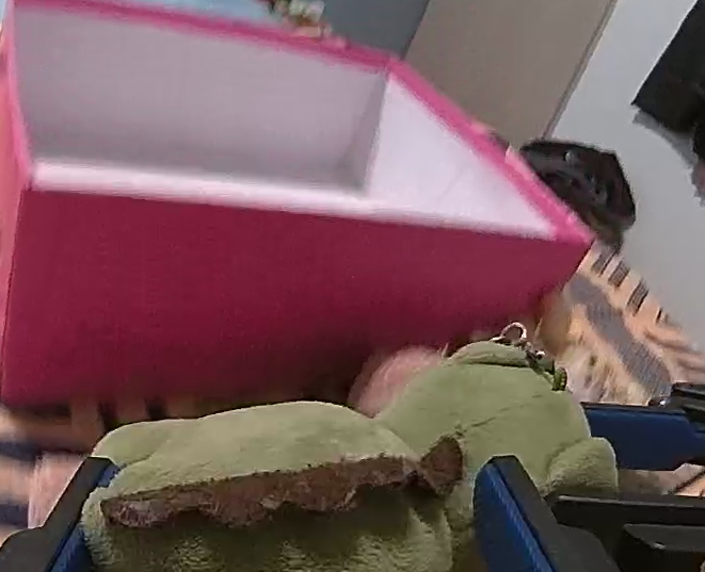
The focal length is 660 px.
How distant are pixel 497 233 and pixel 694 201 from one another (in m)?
1.564

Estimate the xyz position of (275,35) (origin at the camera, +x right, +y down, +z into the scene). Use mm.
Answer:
(-52, -176, 436)

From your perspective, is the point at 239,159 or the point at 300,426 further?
the point at 239,159

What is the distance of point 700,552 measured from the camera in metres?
0.109

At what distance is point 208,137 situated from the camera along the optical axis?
1.524ft

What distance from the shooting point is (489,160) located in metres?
0.410

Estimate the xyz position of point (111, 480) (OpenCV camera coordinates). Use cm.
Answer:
(-3.6, 2.9, 9.1)

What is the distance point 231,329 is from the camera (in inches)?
10.31

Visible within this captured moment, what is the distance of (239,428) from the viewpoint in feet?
0.347

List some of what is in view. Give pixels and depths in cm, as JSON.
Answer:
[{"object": "green plush dinosaur", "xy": [302, 562], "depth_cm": 9.3}, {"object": "open pink box", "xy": [257, 232], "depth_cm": 23.4}]

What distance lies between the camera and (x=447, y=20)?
7.990 feet

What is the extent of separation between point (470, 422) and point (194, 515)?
2.40 inches

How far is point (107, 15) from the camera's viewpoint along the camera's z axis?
37.0 cm

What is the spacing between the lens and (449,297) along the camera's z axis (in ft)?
1.030

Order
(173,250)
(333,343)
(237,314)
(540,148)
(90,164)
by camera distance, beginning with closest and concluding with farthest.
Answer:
(173,250)
(237,314)
(333,343)
(90,164)
(540,148)

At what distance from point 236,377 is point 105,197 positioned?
0.115 meters

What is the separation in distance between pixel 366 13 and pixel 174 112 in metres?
2.273

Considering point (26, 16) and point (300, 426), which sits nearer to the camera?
point (300, 426)
